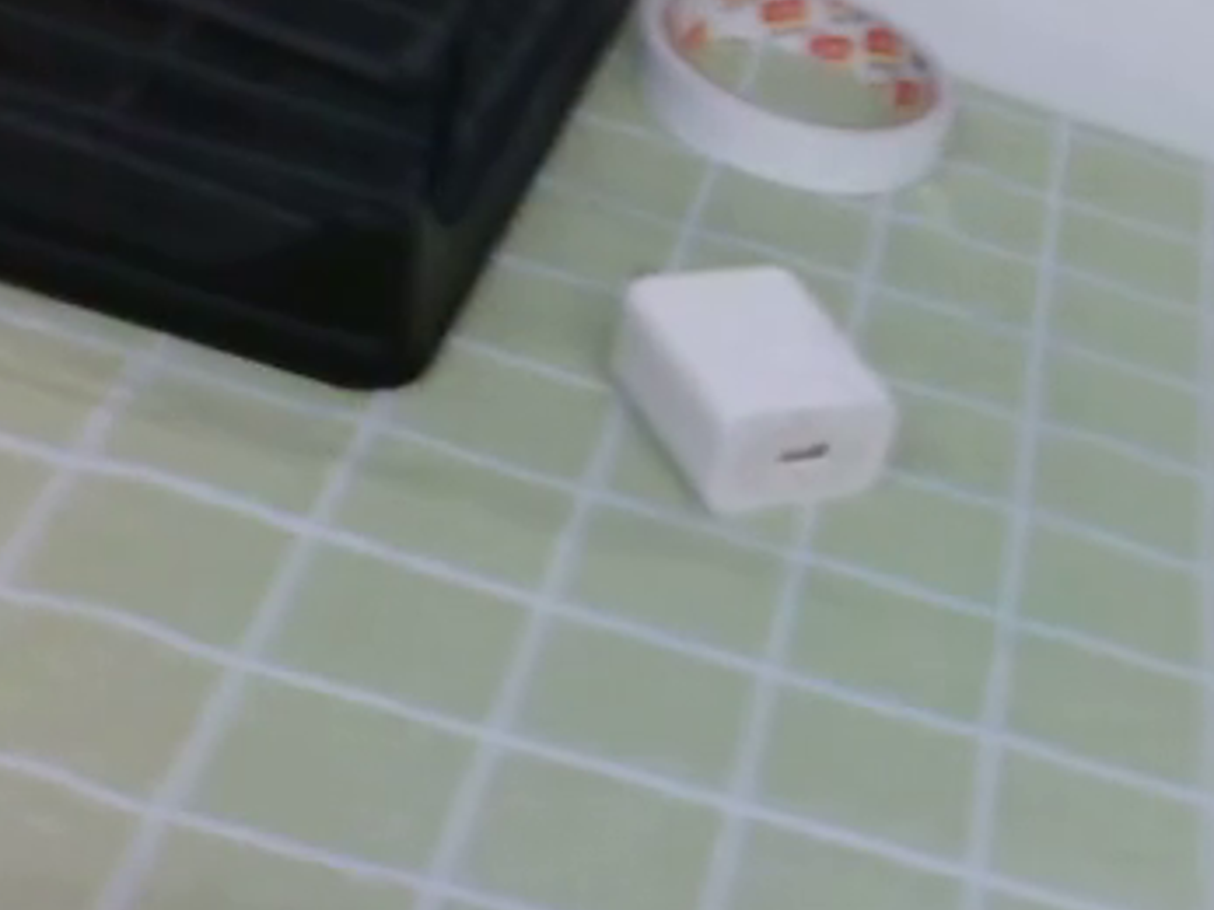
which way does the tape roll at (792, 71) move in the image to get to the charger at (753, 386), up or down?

down

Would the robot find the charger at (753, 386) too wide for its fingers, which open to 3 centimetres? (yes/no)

yes

